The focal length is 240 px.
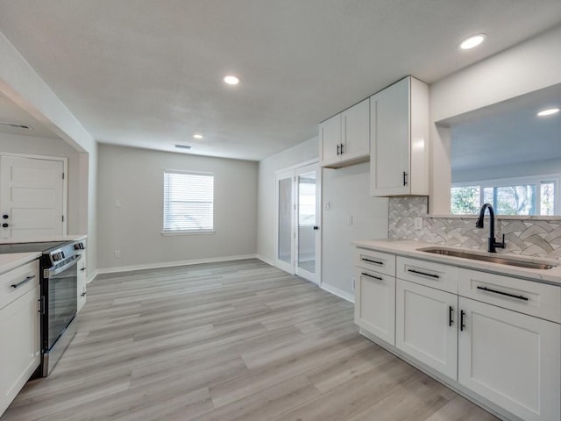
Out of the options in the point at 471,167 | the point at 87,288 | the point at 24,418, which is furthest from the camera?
the point at 471,167

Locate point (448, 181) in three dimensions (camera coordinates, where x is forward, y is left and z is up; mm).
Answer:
(2365, -1665, 291)

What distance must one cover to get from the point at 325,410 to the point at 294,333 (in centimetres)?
93

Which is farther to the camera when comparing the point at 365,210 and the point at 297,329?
the point at 365,210

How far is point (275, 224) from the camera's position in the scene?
5.28 m

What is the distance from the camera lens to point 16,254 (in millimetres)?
1639

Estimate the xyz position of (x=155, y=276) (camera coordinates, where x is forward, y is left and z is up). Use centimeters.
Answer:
(437, 229, -121)

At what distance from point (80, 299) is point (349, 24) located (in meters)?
3.67

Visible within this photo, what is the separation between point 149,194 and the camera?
16.3 feet

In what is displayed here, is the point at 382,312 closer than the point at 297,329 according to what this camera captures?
Yes

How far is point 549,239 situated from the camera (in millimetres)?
1636

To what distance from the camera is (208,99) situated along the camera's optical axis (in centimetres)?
268

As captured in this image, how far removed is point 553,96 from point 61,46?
3.68 m

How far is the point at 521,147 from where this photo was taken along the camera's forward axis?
3514 mm

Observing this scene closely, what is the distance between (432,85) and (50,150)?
5.63m

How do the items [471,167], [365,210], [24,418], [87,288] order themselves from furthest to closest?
[471,167], [87,288], [365,210], [24,418]

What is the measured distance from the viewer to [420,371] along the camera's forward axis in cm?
188

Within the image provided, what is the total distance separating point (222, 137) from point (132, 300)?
9.15ft

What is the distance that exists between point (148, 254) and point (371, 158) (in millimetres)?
4671

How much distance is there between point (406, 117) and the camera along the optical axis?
2.20 m

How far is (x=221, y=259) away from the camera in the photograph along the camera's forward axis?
18.7ft

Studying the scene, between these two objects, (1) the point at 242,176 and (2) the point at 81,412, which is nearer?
(2) the point at 81,412

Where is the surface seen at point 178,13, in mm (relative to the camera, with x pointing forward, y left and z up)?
(1502, 643, 1239)
